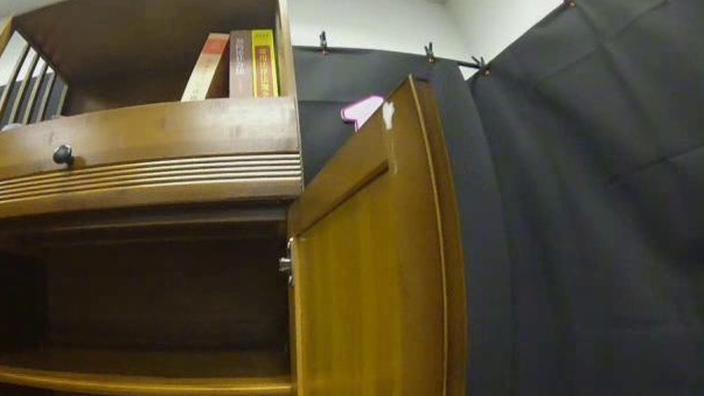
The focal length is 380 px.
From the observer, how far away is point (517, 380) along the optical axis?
0.927 m

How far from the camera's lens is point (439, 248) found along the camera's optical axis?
148 millimetres

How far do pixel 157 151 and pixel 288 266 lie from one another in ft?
0.734

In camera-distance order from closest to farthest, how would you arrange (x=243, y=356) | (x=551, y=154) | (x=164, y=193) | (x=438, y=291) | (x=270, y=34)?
(x=438, y=291) < (x=164, y=193) < (x=243, y=356) < (x=270, y=34) < (x=551, y=154)

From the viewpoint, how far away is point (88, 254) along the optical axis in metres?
0.691

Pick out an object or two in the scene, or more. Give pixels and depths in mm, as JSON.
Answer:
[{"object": "book", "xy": [237, 63], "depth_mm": 682}]

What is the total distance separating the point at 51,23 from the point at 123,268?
2.356ft

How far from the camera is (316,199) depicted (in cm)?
32.7

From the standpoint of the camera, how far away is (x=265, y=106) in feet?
1.504

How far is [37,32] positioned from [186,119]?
0.665 m

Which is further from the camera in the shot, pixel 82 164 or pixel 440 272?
pixel 82 164

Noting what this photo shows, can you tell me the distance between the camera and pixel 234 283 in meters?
0.753

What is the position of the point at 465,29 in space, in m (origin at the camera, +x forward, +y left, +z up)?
(2.219, -0.816, 1.291)

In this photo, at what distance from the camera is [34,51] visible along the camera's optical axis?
0.639 m

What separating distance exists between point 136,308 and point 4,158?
1.632ft

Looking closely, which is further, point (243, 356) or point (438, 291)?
point (243, 356)

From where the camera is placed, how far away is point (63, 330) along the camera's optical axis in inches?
24.22

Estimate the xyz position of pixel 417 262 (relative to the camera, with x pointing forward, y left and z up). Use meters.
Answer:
(0.165, -0.030, -0.031)
